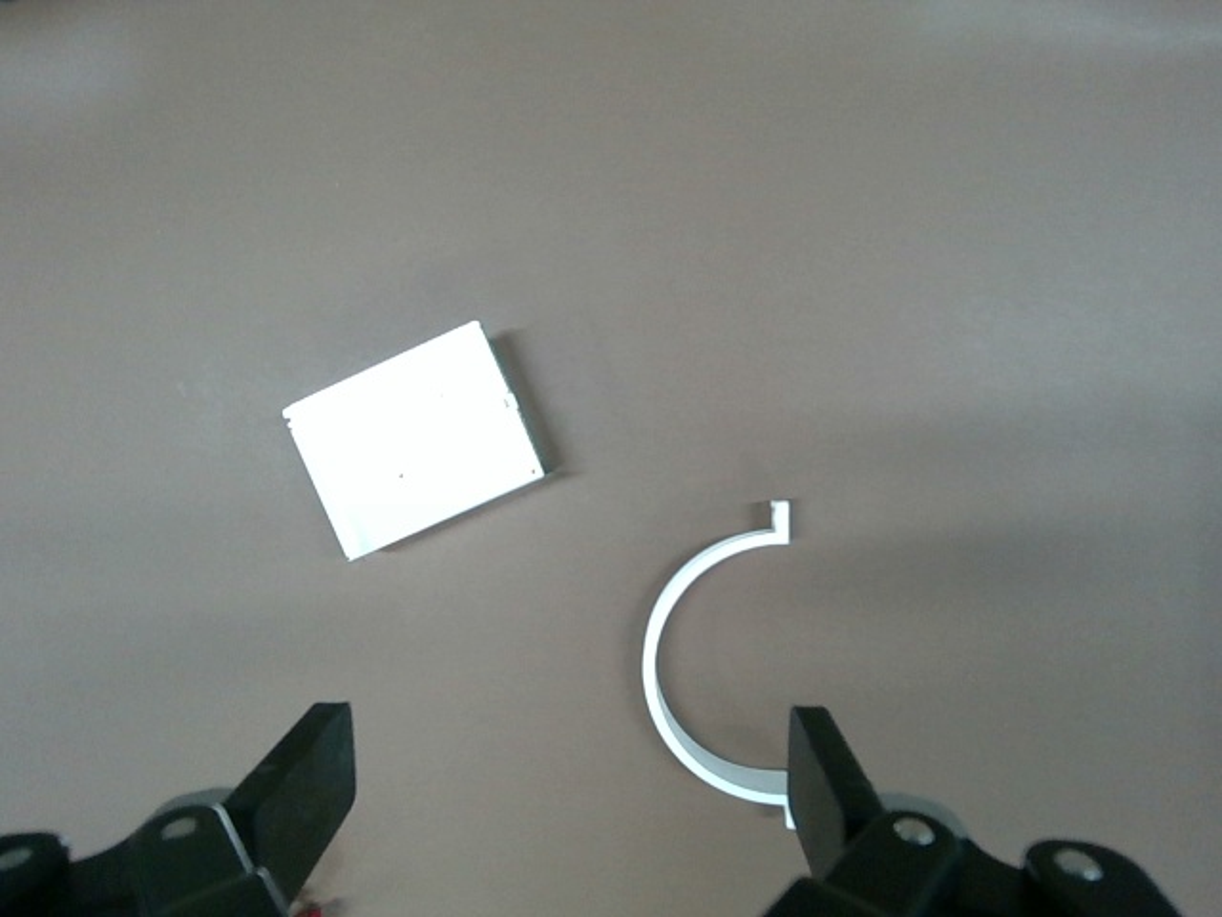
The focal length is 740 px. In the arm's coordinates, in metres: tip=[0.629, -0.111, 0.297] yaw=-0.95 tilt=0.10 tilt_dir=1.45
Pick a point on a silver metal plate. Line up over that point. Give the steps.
Silver metal plate: pixel (417, 440)
Going straight down, the gripper lands at: (636, 553)
Offset right in the image ≈ -0.125 m
Offset up in the image ≈ 0.073 m
Image right, in the arm's axes = (cos(yaw), sin(yaw)) = (cos(-0.95), sin(-0.95)) = (0.582, -0.813)
Image up, in the arm's axes = (-sin(yaw), cos(yaw)) = (0.813, 0.582)
Move = offset right · image right + offset up · image up = -0.125 · (0.582, -0.813) + 0.073 · (0.813, 0.582) = (-0.013, 0.144) m
Goal = tip + move = (0.629, -0.111) + (-0.013, 0.144) = (0.616, 0.033) m
Length of the move = √((-0.013)² + 0.144²) = 0.145 m
Lined up to begin with (within 0.02 m)? 0.145 ≥ 0.02, so no
